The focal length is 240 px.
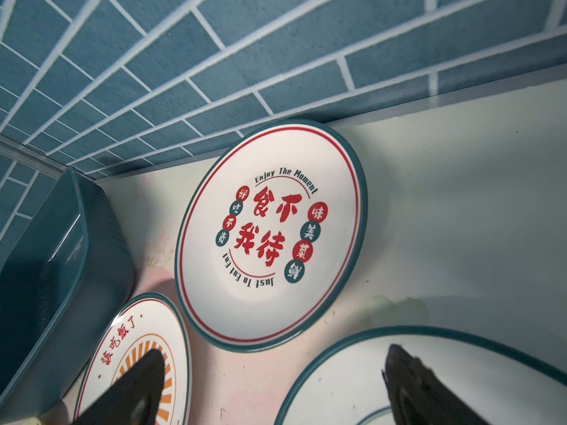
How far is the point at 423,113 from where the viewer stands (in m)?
0.201

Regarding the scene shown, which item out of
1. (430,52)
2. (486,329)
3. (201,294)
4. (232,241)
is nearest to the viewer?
(486,329)

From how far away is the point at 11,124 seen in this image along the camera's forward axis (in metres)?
0.443

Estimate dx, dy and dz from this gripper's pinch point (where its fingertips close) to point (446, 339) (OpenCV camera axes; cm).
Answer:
(8.8, 0.6, 3.1)

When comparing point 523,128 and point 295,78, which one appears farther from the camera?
point 295,78

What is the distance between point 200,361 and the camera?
0.212m

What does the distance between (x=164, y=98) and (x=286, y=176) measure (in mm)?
189

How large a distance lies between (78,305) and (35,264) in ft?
1.145

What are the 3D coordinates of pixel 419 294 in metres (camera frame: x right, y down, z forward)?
(0.084, 0.048, 0.152)

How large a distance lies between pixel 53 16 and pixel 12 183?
49.4 centimetres

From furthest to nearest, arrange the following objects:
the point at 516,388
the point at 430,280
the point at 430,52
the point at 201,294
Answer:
the point at 201,294, the point at 430,52, the point at 430,280, the point at 516,388

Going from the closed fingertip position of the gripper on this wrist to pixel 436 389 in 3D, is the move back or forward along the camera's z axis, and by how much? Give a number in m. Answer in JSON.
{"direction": "back", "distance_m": 0.022}

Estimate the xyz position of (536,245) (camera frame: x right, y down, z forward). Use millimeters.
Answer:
(135, 17, 136)

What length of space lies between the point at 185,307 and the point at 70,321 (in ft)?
0.478

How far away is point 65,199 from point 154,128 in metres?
0.281

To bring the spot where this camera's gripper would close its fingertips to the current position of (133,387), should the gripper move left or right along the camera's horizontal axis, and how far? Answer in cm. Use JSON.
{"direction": "left", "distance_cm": 4.1}

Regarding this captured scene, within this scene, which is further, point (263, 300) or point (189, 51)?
point (189, 51)

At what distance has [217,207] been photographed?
10.80 inches

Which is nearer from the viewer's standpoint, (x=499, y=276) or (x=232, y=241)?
(x=499, y=276)

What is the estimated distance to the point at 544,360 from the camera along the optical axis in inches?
4.60

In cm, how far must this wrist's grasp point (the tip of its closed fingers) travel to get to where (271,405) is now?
10.7

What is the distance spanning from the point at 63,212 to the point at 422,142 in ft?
2.031

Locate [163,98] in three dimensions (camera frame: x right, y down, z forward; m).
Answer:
(-0.151, -0.132, 0.296)

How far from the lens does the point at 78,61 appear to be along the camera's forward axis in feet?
0.880

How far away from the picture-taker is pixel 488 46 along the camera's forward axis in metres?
0.183

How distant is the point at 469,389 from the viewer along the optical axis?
122 millimetres

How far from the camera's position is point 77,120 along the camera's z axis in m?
0.381
